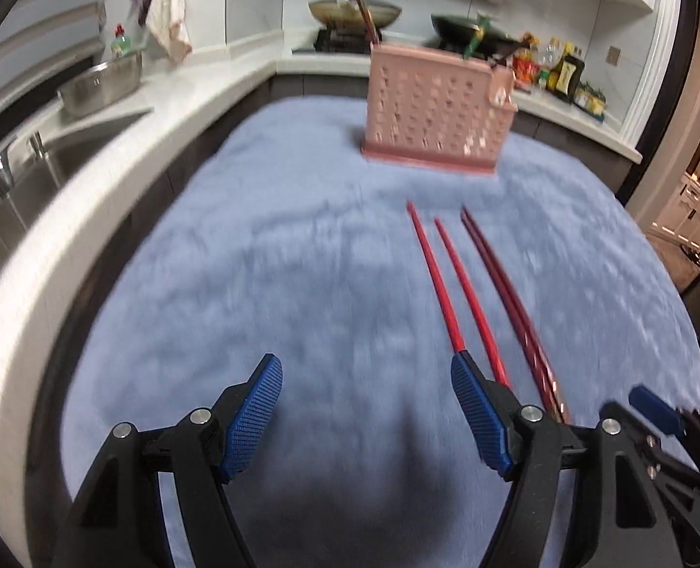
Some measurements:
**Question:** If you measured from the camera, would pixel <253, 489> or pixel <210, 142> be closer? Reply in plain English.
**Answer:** Of pixel <210, 142> and pixel <253, 489>, the one nearer the lens is pixel <253, 489>.

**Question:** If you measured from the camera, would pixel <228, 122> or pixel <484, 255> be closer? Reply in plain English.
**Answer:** Of pixel <484, 255> and pixel <228, 122>, the one nearer the lens is pixel <484, 255>.

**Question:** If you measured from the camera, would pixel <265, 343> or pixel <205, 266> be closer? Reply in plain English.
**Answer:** Of pixel <205, 266> and pixel <265, 343>, the one nearer the lens is pixel <265, 343>.

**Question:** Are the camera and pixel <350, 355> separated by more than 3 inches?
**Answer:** Yes

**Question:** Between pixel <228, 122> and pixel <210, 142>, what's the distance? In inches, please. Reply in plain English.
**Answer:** The actual distance between pixel <228, 122> and pixel <210, 142> is close to 3.0 inches.

